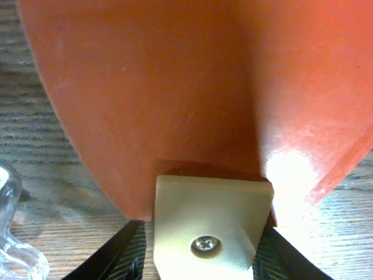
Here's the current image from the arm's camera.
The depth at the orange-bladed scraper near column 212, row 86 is 3 inches.
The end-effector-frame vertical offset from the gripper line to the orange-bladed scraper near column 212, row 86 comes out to 2 inches up.
